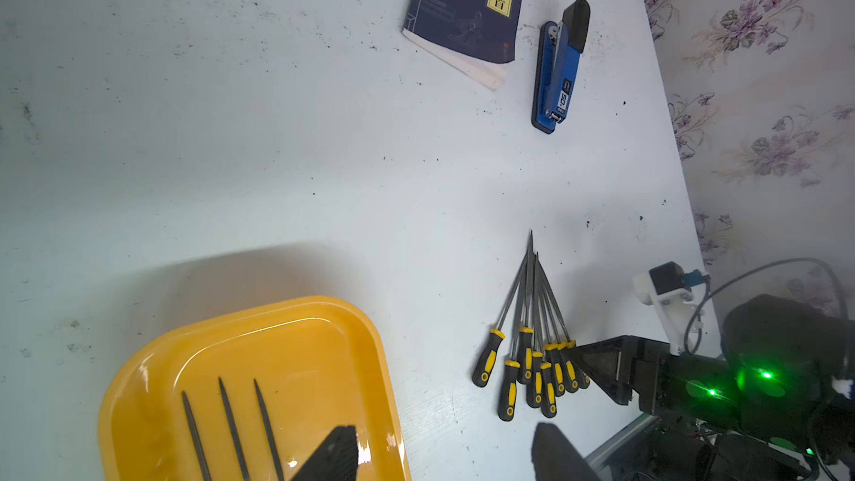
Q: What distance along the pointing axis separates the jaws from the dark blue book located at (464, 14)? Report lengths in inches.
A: 15.7
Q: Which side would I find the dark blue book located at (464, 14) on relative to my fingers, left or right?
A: right
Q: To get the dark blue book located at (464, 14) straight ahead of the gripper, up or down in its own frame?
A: up
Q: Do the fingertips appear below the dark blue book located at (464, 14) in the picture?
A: yes
